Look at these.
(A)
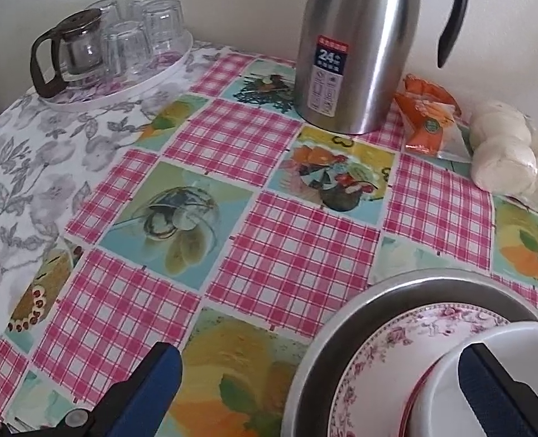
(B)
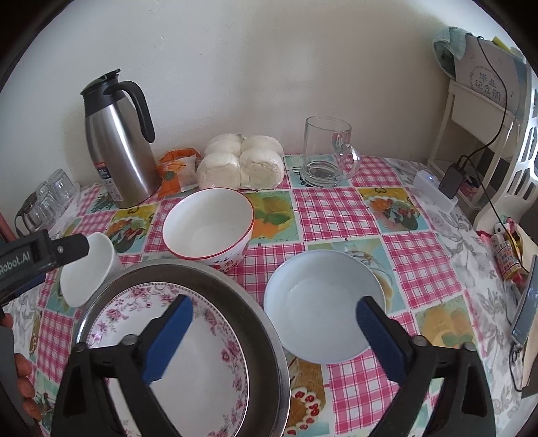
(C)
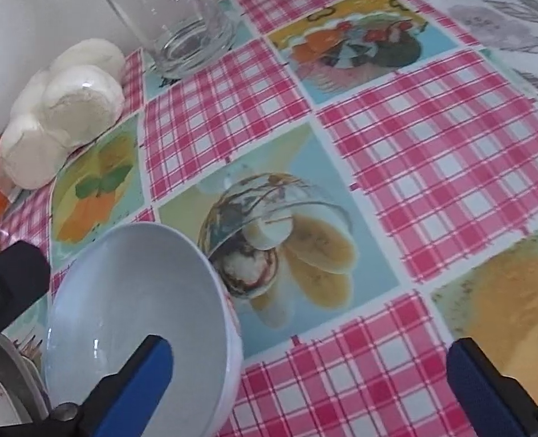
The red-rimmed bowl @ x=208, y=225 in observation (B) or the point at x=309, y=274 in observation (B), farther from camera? the red-rimmed bowl @ x=208, y=225 in observation (B)
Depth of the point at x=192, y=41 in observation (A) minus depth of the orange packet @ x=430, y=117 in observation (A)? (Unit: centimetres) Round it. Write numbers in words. fifteen centimetres
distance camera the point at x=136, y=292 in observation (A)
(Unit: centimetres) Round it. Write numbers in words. twenty-seven centimetres
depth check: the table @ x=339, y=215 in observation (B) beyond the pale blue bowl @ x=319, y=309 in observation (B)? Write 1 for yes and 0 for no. 1
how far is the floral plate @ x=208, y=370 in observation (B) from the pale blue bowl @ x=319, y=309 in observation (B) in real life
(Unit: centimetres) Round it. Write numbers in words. twelve centimetres
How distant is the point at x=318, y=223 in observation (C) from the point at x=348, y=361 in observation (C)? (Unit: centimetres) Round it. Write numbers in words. seven centimetres
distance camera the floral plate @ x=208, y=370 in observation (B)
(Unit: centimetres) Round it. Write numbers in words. fifteen centimetres
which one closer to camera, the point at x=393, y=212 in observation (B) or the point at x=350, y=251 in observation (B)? the point at x=350, y=251 in observation (B)
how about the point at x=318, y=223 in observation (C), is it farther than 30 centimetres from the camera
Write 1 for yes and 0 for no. 0
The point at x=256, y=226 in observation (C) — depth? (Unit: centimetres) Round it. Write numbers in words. nineteen centimetres
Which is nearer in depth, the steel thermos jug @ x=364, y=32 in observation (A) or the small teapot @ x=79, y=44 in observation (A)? the steel thermos jug
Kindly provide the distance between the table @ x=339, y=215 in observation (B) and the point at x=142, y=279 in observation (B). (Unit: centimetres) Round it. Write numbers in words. twenty-eight centimetres
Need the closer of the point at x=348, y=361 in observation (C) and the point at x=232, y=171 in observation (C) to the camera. the point at x=348, y=361 in observation (C)
